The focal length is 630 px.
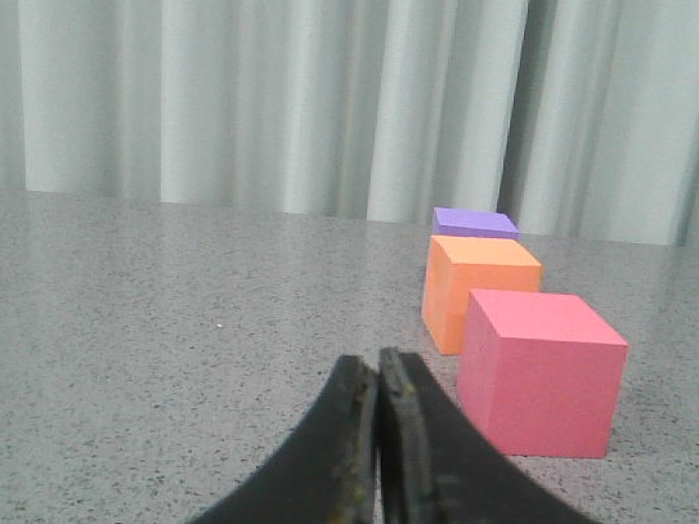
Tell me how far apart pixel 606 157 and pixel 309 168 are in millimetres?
345

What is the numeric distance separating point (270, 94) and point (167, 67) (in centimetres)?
10.8

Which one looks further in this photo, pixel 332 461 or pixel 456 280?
pixel 456 280

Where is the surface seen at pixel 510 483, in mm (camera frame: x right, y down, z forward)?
(19, 26, 75)

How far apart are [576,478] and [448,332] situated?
126 mm

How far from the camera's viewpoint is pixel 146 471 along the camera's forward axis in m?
0.267

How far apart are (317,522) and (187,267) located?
0.461 metres

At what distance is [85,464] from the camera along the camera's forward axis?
270 millimetres

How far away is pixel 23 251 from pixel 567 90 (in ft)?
1.790

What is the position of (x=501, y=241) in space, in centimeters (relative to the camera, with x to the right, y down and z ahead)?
(10.4, -1.4, 42.8)

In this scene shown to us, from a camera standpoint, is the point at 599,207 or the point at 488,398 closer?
the point at 488,398

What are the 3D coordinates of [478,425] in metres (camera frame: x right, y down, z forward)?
(0.062, 0.079, 0.306)

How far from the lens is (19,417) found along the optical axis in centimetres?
29.7

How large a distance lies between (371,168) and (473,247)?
31.9 centimetres

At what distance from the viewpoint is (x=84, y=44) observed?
0.674 m

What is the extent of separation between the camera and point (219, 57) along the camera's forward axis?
681 millimetres

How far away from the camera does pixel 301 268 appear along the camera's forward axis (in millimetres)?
529

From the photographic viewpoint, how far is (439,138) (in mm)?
709

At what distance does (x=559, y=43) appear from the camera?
0.659 m

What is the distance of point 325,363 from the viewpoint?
0.370 metres

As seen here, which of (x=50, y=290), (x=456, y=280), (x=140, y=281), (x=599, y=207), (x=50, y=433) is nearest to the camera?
(x=50, y=433)

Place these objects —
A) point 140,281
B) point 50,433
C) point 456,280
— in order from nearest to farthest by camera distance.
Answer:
point 50,433 < point 456,280 < point 140,281

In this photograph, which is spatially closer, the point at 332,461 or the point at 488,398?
the point at 332,461
